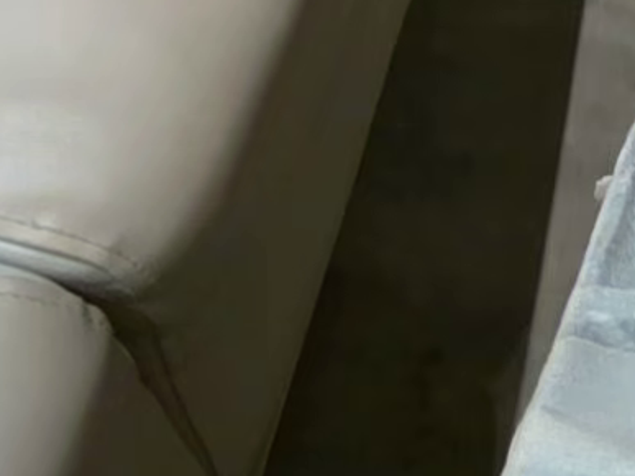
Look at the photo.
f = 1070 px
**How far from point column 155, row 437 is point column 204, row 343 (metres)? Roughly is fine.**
about 0.04 meters

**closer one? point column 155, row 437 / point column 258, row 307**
point column 155, row 437

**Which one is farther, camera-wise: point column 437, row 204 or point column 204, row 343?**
point column 437, row 204

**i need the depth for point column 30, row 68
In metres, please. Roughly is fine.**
about 0.42 meters

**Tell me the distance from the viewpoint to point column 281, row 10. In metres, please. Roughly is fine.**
about 0.45 meters

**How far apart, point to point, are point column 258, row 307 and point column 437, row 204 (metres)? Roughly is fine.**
about 0.39 meters

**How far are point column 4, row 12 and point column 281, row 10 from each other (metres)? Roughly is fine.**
about 0.10 meters

